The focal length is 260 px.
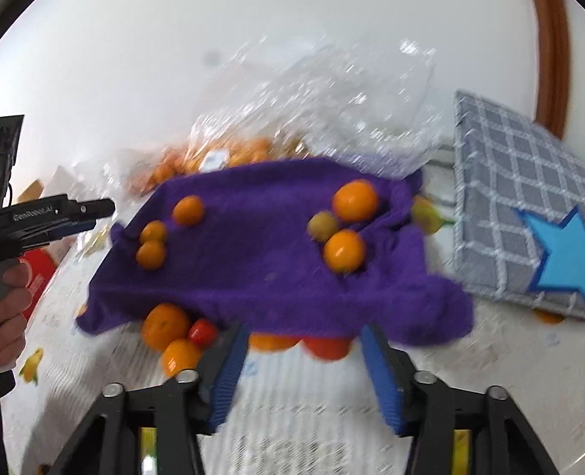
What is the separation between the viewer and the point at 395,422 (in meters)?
0.061

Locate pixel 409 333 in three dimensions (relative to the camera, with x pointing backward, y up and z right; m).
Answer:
(-0.153, -0.063, 0.078)

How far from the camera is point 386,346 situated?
0.089 meters

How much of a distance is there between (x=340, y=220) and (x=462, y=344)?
163 mm

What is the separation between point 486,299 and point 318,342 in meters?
0.140

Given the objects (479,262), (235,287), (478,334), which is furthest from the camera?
(235,287)

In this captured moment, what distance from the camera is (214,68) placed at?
406 millimetres

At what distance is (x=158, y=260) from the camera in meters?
0.258

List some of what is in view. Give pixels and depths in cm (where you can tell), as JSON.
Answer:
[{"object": "blue star", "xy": [570, 260]}, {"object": "white patterned table cover", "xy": [300, 437], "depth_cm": 12.8}, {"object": "small red fruit", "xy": [202, 332], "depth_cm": 17.9}]

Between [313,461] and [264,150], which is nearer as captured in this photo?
[313,461]

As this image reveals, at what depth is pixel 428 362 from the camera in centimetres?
14.6

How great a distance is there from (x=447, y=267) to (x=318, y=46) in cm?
40.0

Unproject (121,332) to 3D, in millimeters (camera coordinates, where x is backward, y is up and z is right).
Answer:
(-216, -94, -180)

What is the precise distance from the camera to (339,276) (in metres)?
0.206

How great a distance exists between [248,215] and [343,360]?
20.0 cm

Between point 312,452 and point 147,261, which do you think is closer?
point 312,452

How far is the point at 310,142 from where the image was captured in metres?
0.343

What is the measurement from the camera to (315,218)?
237mm
